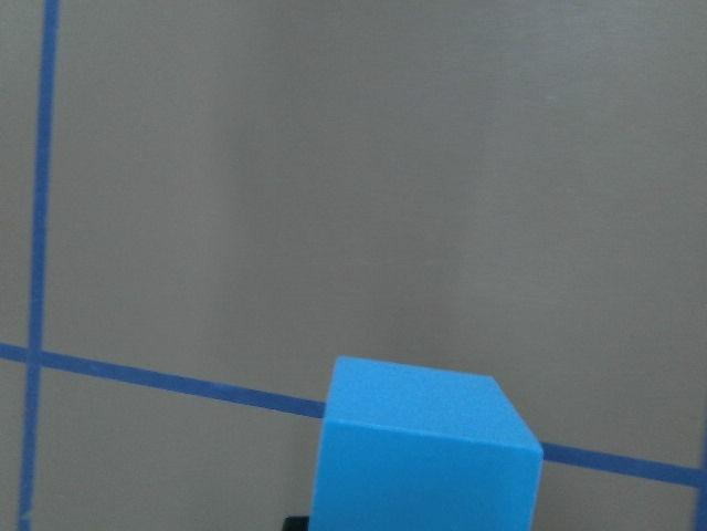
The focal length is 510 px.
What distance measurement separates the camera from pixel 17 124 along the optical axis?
11.56 inches

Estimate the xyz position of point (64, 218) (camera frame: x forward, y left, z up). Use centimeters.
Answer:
(29.2, 16.6, 2.6)

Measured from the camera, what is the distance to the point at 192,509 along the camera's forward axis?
28.6 cm

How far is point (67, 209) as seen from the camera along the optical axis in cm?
29.1

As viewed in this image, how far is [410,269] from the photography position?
0.267 metres

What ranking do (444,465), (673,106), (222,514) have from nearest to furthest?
(444,465) → (673,106) → (222,514)

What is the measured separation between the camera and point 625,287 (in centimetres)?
25.4

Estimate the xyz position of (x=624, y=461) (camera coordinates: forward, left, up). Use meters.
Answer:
(0.257, -0.137, -0.100)

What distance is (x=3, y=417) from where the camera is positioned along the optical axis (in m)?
0.300

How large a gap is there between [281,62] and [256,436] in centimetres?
20.3

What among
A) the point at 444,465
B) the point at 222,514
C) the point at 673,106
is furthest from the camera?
the point at 222,514

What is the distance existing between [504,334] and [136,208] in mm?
212

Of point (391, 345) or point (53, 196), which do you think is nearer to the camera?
point (391, 345)

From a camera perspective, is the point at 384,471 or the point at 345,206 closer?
the point at 384,471

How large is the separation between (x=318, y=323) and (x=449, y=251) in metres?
0.079

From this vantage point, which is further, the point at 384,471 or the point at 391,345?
the point at 391,345

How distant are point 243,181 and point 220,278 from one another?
5.4cm

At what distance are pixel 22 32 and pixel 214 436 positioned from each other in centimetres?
25.6

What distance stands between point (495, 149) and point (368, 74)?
3.02 inches

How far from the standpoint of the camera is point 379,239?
0.882 ft

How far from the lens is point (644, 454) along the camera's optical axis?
0.256 meters

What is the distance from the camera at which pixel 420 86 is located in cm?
26.4

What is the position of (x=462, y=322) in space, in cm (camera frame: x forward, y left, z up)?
(26.5, -5.6, -3.1)
